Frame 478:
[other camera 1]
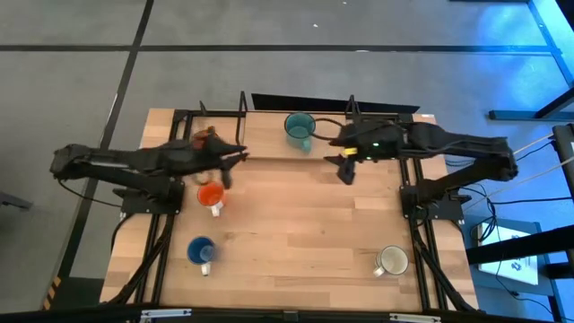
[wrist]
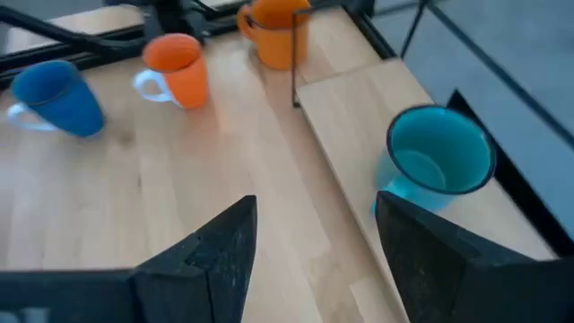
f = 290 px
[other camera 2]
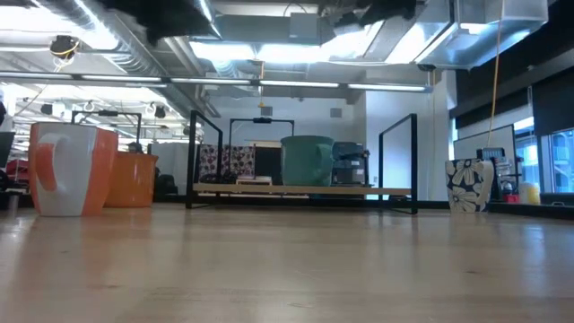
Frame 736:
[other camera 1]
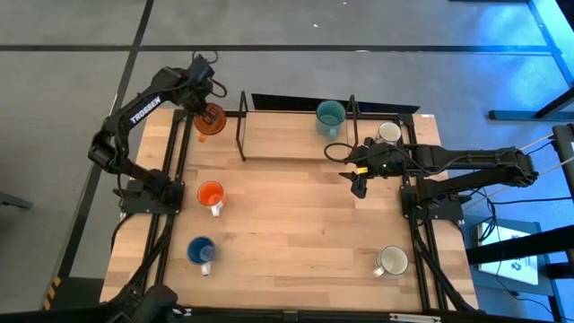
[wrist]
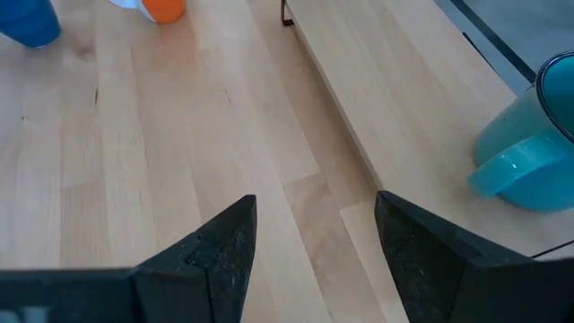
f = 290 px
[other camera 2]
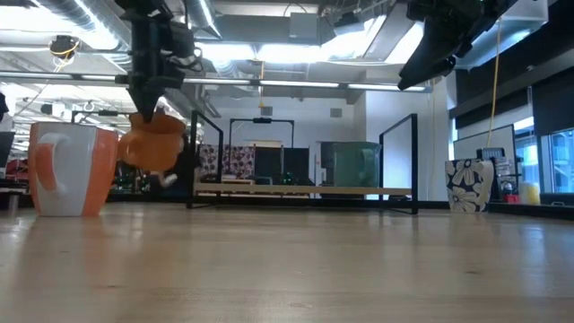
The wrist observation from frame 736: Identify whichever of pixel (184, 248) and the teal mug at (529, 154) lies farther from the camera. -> teal mug at (529, 154)
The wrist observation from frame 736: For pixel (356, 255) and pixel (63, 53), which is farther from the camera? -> pixel (63, 53)
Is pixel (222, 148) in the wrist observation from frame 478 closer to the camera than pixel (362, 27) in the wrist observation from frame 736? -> no
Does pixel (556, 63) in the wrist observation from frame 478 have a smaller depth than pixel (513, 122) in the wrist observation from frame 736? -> no
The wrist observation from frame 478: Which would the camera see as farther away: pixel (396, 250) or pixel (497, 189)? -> pixel (497, 189)
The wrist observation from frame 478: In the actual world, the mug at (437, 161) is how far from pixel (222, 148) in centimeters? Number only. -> 31.8
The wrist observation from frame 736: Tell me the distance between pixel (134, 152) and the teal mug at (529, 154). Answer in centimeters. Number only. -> 38.2
